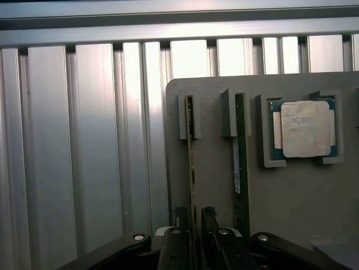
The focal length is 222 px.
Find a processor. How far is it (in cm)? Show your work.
Position in the image: (305, 129)
Edges: (272, 131), (334, 128)
Size in pixels = √((334 − 272)² + (131 − 128)²) = 62 px
True size ≈ 5.0 cm
Depth = focal length × true size / size in pixels = 222 × 5.0 / 62 = 17.9 cm
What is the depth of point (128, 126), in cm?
18.8
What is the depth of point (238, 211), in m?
0.17
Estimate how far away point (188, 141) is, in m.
0.16
